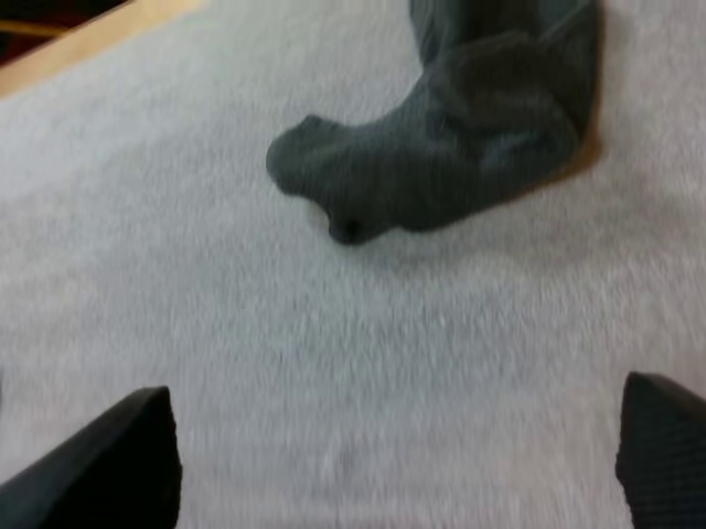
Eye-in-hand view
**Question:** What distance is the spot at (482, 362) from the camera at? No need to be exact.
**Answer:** ~359 millimeters

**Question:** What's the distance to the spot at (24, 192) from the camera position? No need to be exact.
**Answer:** ~683 millimeters

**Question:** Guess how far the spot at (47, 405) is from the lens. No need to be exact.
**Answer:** ~539 millimeters

